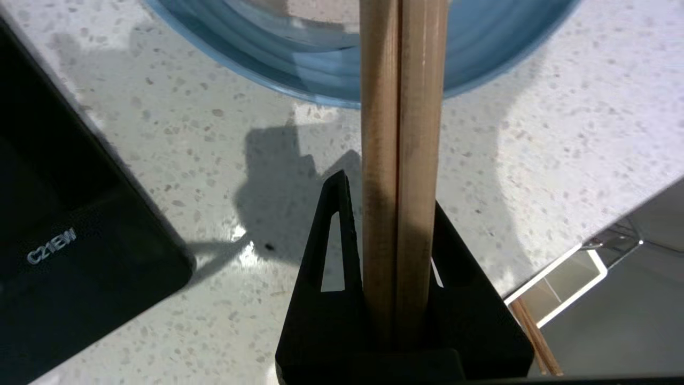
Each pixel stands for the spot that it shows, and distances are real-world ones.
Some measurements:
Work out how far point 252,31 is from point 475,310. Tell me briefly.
Measured point to point, point 252,31 and point 475,310 are 12.8cm apart.
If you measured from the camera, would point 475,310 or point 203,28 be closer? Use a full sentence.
Between point 475,310 and point 203,28, the one closer to the camera is point 475,310.
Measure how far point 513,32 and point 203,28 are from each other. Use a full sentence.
The segment joining point 513,32 and point 203,28 has a length of 11.9cm.
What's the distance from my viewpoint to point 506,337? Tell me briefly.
Point 506,337 appears at a camera distance of 7.0cm.
